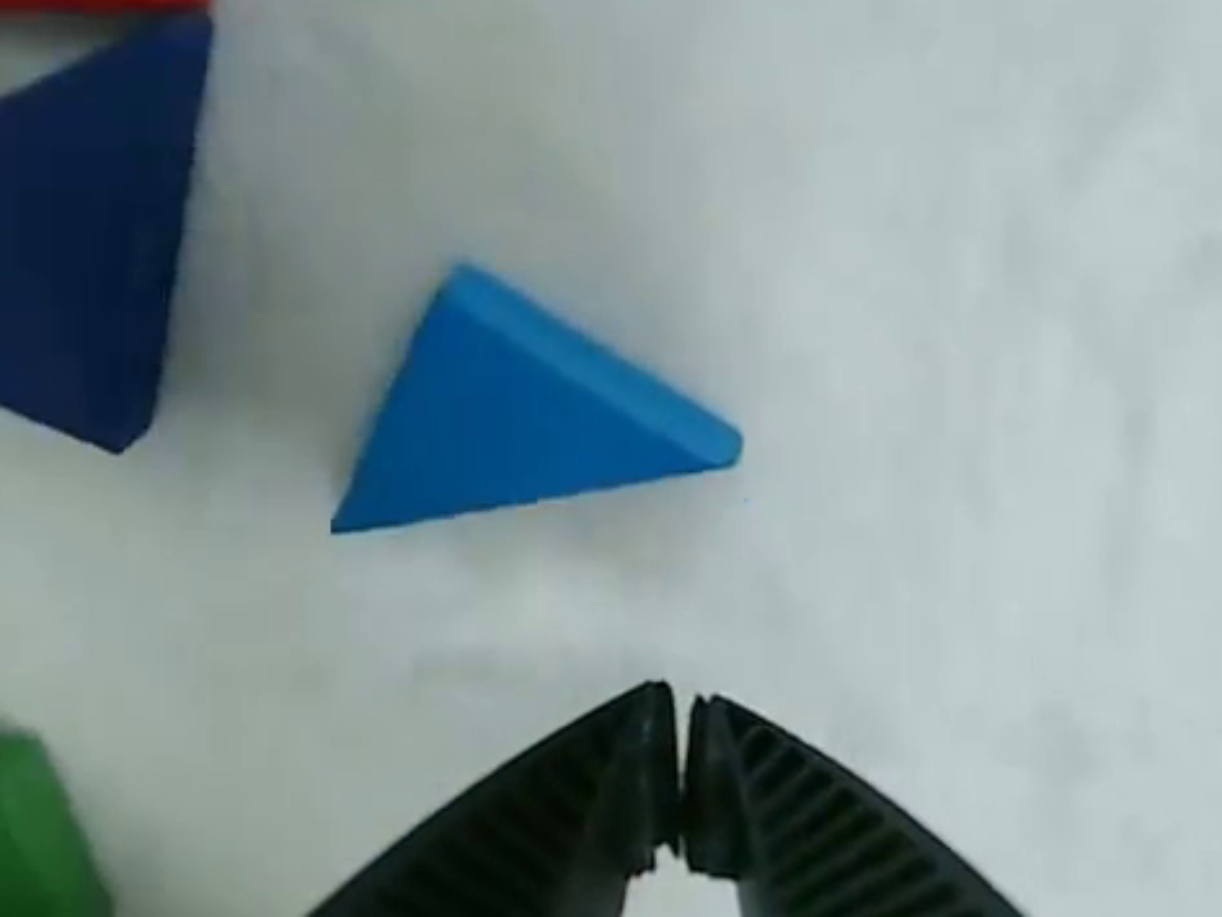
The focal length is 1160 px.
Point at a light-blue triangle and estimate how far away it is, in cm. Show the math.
Pixel: (512, 432)
Opposite edges: (501, 280), (539, 499)
Apparent span = √((539 - 501)² + (499 - 280)²) = 222 px
Real span ≈ 2.4 cm
Depth = focal length × real span / apparent span = 1160 × 2.4 / 222 = 12.5 cm
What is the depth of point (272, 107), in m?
0.116
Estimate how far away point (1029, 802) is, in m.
0.153
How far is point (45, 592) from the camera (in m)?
0.152
